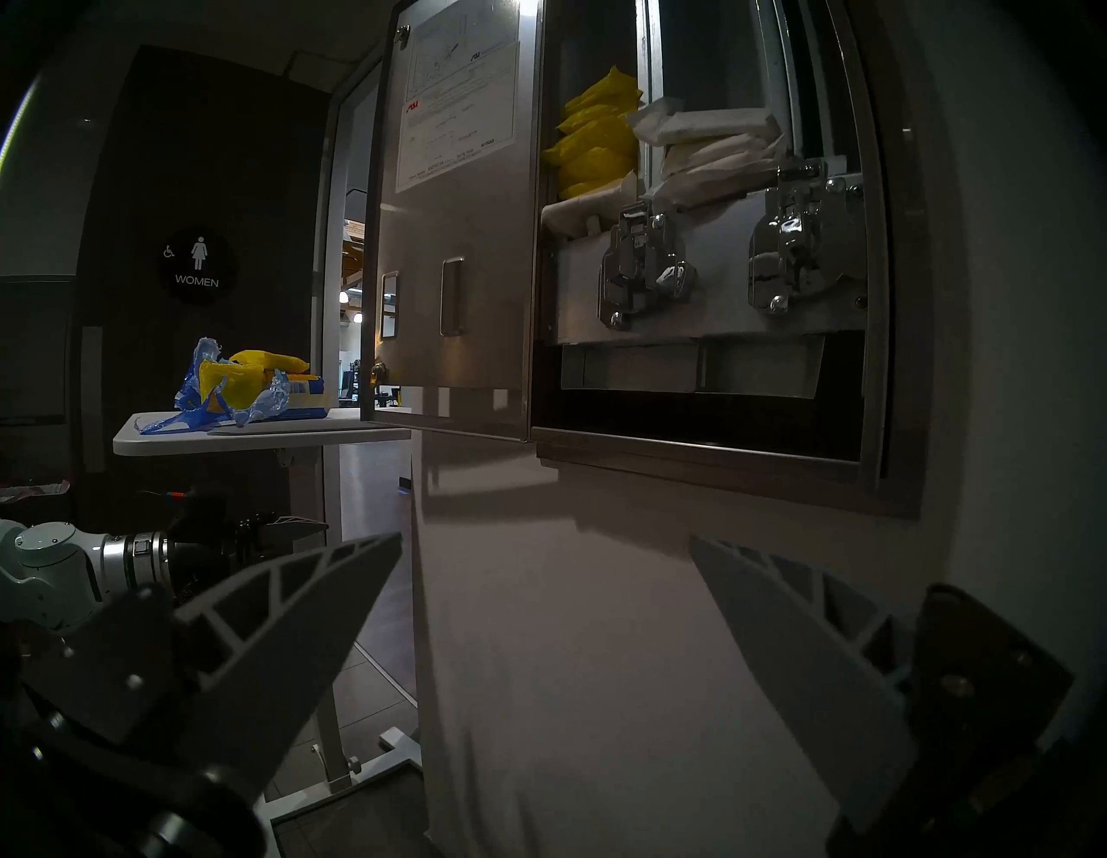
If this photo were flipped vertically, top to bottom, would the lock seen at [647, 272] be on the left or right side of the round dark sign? Right
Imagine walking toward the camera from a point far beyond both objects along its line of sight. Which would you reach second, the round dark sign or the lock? The lock
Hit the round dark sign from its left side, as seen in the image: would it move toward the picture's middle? Yes
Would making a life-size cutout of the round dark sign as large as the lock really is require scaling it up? No
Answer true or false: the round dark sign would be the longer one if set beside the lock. True
